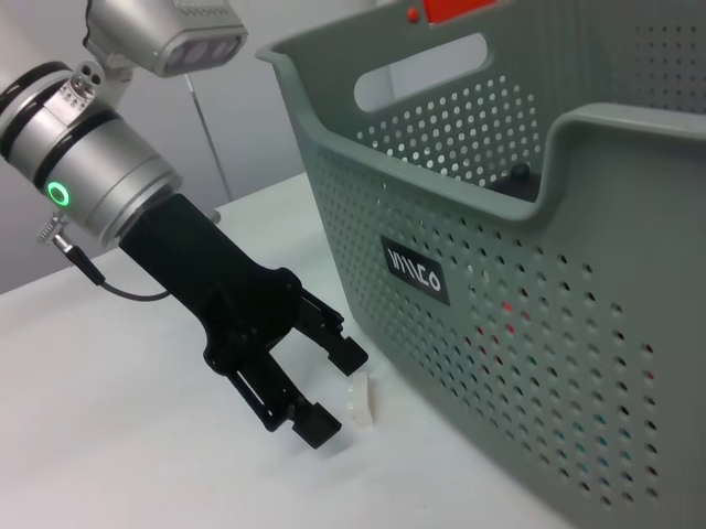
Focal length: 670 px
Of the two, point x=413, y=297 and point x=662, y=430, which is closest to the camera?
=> Point x=662, y=430 is closer to the camera.
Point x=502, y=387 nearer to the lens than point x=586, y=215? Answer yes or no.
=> no
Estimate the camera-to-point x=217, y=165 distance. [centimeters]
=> Close to 81 cm.
